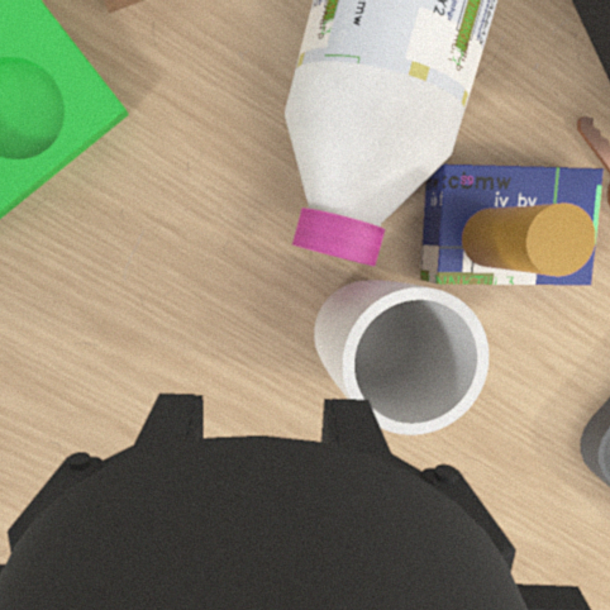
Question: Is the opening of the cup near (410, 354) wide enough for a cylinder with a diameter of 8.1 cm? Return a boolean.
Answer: false

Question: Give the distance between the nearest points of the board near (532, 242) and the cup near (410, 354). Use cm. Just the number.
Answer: 0.8

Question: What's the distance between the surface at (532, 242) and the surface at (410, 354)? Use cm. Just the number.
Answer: 7.5

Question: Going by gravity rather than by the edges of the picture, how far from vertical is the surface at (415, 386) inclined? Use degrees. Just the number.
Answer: 2

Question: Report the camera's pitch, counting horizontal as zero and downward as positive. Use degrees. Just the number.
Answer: 78

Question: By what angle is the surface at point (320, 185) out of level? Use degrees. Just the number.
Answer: 57

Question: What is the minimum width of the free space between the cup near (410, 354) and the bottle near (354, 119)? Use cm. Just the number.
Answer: 0.6

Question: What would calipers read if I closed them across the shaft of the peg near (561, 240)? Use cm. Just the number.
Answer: 2.2

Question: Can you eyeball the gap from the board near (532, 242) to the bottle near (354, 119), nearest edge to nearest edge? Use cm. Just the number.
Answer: 0.6

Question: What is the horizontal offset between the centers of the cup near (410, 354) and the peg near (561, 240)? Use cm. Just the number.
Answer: 5.6

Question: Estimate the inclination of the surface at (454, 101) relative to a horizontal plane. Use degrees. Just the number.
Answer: 44

